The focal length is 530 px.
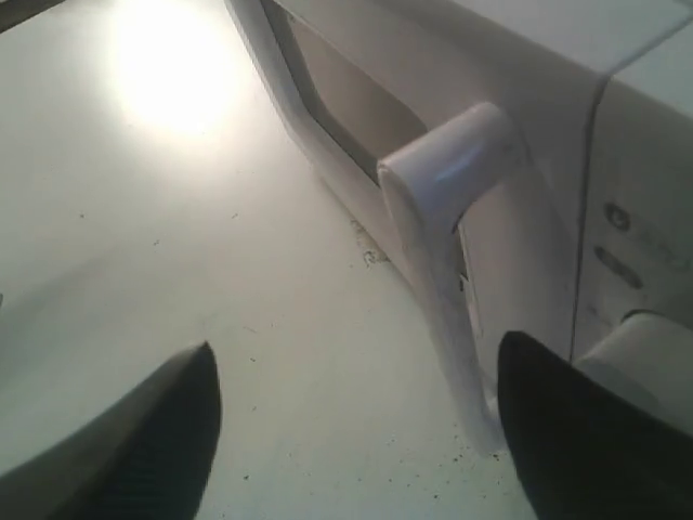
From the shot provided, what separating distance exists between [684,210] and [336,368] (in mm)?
283

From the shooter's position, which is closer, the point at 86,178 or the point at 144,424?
the point at 144,424

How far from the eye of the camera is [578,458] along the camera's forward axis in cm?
7.8

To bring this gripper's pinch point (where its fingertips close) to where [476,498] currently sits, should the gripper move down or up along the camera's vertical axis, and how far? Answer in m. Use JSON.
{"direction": "down", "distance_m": 0.106}

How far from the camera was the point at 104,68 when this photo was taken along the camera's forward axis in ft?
2.292

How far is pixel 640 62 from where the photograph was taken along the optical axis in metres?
0.088

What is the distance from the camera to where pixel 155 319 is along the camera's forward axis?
409mm

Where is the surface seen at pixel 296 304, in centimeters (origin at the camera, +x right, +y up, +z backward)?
(-3.6, -5.1, -38.9)

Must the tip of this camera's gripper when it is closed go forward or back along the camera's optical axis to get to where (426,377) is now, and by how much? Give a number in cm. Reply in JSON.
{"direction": "forward", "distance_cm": 21.1}

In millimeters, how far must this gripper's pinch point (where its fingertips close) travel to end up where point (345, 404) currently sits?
224

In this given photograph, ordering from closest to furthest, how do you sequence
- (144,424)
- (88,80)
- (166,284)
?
(144,424)
(166,284)
(88,80)

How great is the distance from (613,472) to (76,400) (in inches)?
15.27

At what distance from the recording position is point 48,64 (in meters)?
0.750

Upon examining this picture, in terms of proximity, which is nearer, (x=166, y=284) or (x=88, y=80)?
(x=166, y=284)

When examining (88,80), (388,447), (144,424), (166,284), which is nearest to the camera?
(144,424)

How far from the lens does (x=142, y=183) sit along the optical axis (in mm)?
523

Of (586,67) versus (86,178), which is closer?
(586,67)

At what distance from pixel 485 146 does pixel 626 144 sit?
32mm

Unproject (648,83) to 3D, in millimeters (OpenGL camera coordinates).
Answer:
(48, 24, -85)

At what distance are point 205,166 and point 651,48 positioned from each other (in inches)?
18.44

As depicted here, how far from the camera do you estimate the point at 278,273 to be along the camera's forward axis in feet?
1.349

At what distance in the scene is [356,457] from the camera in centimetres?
31.0

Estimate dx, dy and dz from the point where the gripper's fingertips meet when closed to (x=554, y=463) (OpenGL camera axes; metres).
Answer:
(0.031, -0.001, 0.043)

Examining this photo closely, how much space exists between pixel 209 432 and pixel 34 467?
50mm

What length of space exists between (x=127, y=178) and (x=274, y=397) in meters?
0.300

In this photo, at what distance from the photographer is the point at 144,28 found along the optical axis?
749 mm

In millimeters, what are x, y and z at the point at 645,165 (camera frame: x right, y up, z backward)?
(51, 12, -91)
